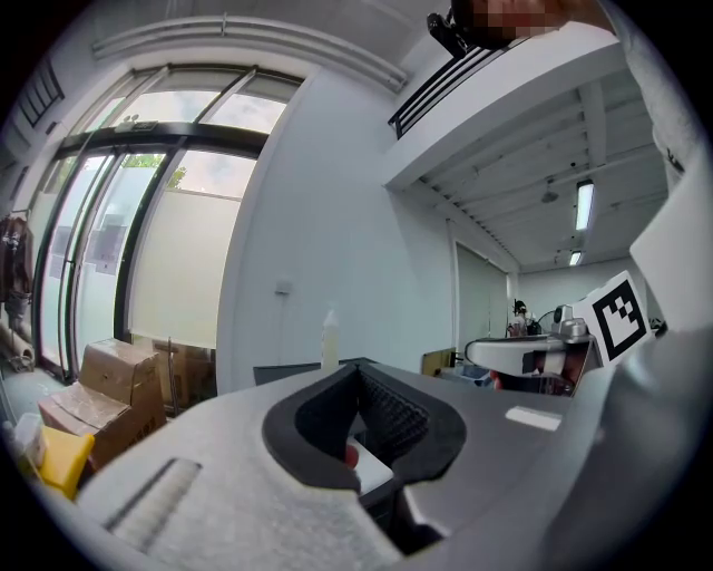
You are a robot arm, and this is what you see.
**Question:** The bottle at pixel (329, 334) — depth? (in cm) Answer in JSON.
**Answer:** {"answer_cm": 66.2}

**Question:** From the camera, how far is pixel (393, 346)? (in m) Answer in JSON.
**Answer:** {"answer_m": 1.353}

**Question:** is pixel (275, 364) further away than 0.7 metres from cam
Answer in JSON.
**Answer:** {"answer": true}

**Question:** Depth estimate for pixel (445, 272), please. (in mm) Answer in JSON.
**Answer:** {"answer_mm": 1815}

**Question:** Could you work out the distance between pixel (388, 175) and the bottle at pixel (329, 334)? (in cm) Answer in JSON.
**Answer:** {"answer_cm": 160.5}

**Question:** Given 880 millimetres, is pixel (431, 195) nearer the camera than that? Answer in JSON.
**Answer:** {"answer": false}

